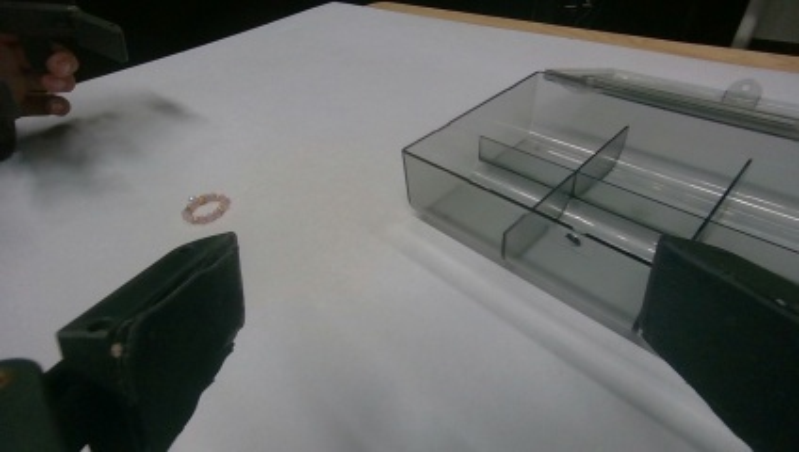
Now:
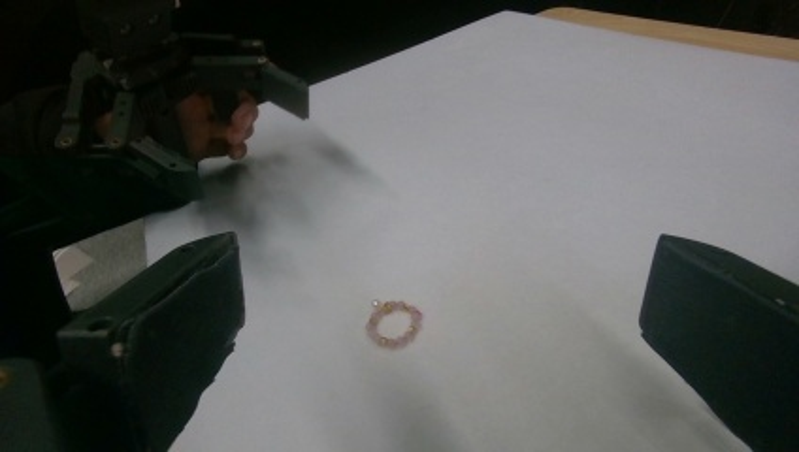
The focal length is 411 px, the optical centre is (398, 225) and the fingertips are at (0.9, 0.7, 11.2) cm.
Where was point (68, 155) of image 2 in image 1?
out of view
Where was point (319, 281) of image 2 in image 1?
[144, 191]
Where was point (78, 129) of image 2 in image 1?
out of view
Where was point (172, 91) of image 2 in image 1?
out of view
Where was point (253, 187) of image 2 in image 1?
[82, 138]
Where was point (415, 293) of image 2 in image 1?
[227, 188]
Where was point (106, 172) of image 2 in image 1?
out of view
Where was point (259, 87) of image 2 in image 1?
[71, 34]
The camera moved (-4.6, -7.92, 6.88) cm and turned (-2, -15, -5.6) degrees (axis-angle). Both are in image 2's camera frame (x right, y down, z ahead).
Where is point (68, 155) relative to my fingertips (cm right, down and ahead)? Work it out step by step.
In image 1: out of view, so can't triangulate
Estimated depth ≈ 20.8 cm
Right of the camera ≈ -16.9 cm
Down from the camera ≈ -3.6 cm
Offset = (right, down, depth) - fingertips = (-16.9, -3.6, 20.8) - (0.9, 0.7, 11.2) = (-17.8, -4.3, 9.6) cm
Is that point where the fingertips would close? no
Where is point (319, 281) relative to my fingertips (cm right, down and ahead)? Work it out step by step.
In image 1: (144, 191)
Lens distortion: small
Without the rotation = (144, 191) rotated by (2, 15, 5.6) degrees = (278, 164)
Disparity in y = 164 - 281 = -117 px
Pixels from centre = 164 - 225 = -61 px
Depth = (focal length · move down - pixels from centre · move ahead) / disparity = (411 · (-7.92) - (-61) · 6.88) / (-117) = (-3255.12 - (-419.68)) / (-117) = -2835.44 / (-117) = 24.2 cm
Right of the camera = (x - centre x) · depth / focal length = (319 - 398) · 24.2 / 411 = -4.7 cm
Down from the camera = (y - centre y) · depth / focal length = (281 - 225) · 24.2 / 411 = 3.3 cm
Offset = (right, down, depth) - fingertips = (-4.7, 3.3, 24.2) - (0.9, 0.7, 11.2) = (-5.6, 2.6, 13.0) cm
Is that point where the fingertips would close? no
